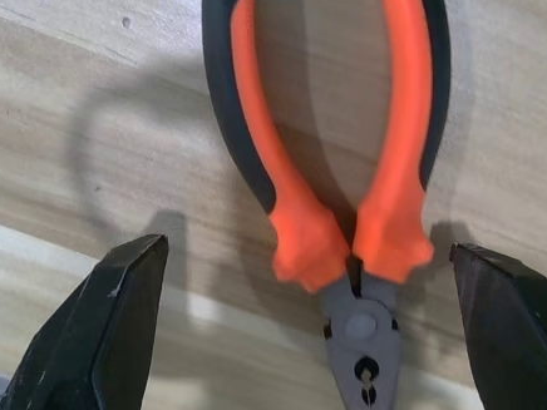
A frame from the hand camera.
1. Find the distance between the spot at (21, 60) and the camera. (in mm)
140 millimetres
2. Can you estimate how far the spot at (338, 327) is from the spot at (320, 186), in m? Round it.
0.04 metres
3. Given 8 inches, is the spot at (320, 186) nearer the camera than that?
yep
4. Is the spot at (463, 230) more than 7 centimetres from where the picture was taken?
yep
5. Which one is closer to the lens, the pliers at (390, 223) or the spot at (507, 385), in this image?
the spot at (507, 385)
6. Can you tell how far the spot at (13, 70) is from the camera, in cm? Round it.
14 centimetres
